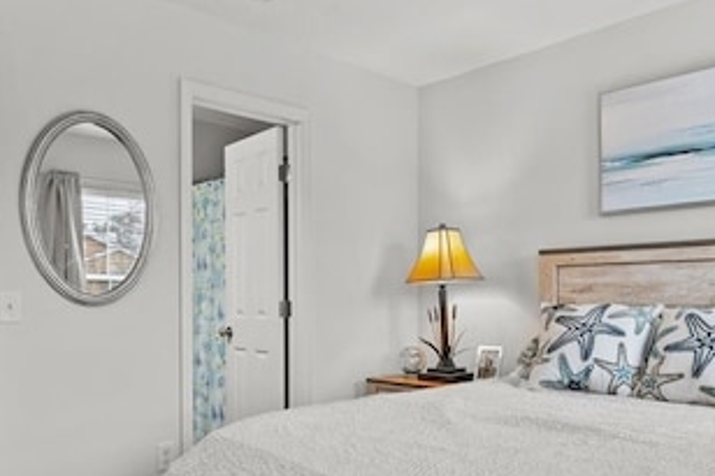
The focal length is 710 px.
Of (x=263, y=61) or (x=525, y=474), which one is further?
(x=263, y=61)

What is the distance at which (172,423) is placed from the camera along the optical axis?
3104 mm

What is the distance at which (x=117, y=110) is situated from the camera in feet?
9.98

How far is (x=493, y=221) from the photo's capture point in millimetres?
3867

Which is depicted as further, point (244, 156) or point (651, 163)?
point (244, 156)

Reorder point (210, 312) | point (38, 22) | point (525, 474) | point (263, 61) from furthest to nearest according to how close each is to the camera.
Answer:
point (210, 312) → point (263, 61) → point (38, 22) → point (525, 474)

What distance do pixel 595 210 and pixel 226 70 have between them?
1868 millimetres

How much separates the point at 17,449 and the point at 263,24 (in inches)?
84.7

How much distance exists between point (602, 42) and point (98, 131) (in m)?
2.32

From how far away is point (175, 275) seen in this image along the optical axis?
10.3ft

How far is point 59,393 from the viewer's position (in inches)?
110

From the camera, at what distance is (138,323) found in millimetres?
3027

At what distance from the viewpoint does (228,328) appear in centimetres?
425

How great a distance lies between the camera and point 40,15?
9.43 ft

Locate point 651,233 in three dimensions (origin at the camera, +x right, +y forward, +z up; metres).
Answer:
(1.32, 3.15, 0.02)

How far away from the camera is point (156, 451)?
3.04m

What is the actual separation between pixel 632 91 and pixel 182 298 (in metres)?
2.22

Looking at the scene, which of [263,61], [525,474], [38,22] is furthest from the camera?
[263,61]

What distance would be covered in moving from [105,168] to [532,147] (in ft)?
6.83

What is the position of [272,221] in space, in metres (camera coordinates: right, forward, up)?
(-0.45, 3.87, 0.08)

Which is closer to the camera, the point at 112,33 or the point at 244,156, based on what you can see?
the point at 112,33

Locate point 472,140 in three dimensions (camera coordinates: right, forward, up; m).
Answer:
(0.65, 4.04, 0.54)

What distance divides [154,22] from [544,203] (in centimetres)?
202
